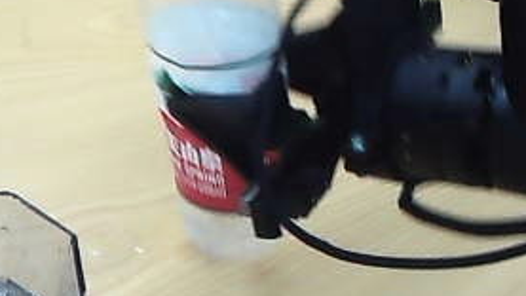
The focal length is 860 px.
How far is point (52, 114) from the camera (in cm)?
57.7
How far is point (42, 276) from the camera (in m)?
0.337
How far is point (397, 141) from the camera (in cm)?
36.1
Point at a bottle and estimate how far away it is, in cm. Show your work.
Location: (209, 14)
Opposite edges: (148, 46), (277, 24)
Size in the image = √((277 − 148)² + (46 − 24)²) = 131 px
Actual size ≈ 5.9 cm
Distance from the camera = focal length × actual size ÷ size in the image = 860 × 5.9 ÷ 131 = 38.7 cm
